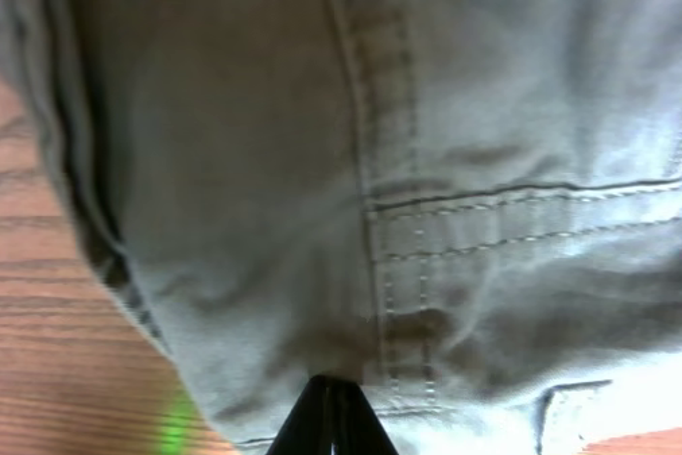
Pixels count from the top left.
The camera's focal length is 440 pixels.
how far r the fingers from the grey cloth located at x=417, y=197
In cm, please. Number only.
4.7
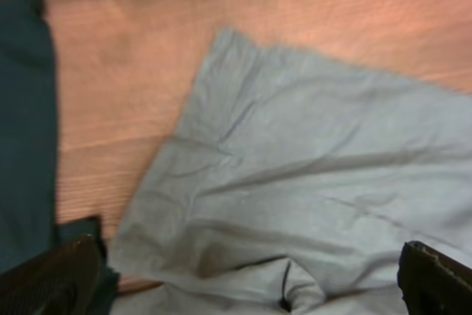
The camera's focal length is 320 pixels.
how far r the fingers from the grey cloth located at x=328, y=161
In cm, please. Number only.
27.1
